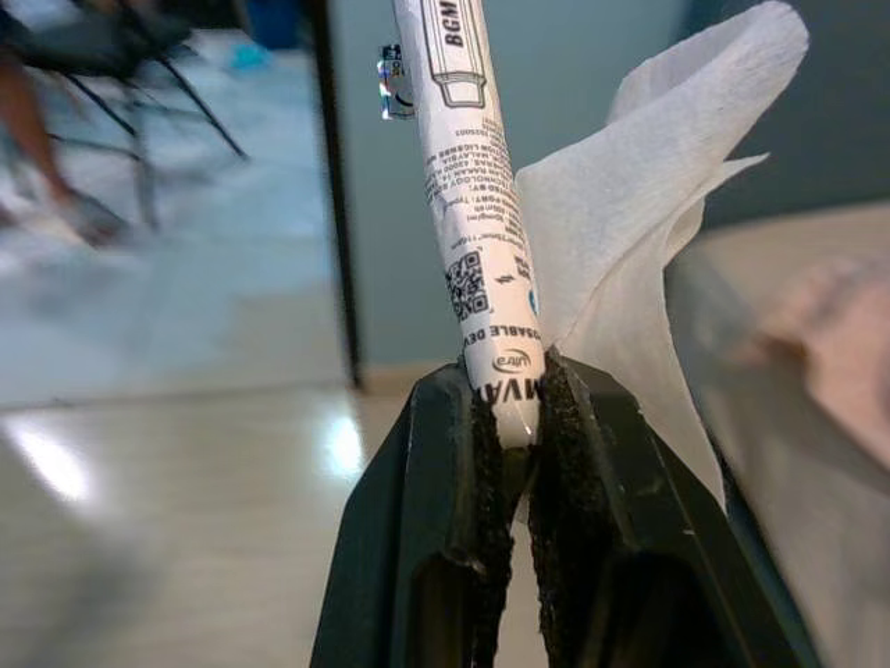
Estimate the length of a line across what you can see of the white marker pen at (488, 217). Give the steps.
Actual size ≈ 1.5 cm
Opposite edges: (436, 228), (518, 212)
Size in the image = sqrt((518 - 436)^2 + (228 - 212)^2) = 84 px
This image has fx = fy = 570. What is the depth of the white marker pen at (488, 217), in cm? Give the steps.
Depth = focal length * actual size / size in the image = 570 * 1.5 / 84 = 10.2 cm
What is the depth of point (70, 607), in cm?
78.6
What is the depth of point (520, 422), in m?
0.082
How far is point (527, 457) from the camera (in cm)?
8.2
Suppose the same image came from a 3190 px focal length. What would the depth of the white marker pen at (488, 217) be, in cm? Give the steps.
Depth = focal length * actual size / size in the image = 3190 * 1.5 / 84 = 57.0 cm
